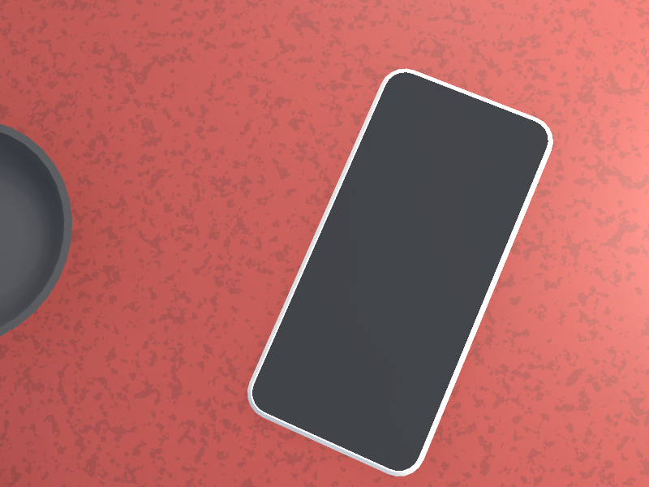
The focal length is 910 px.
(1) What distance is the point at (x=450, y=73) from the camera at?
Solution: 35.7 cm
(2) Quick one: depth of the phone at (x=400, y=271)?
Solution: 33.8 cm
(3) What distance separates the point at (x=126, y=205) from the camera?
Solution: 35.8 cm
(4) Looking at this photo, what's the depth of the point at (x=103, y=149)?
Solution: 36.3 cm
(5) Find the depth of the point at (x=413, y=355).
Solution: 33.2 cm
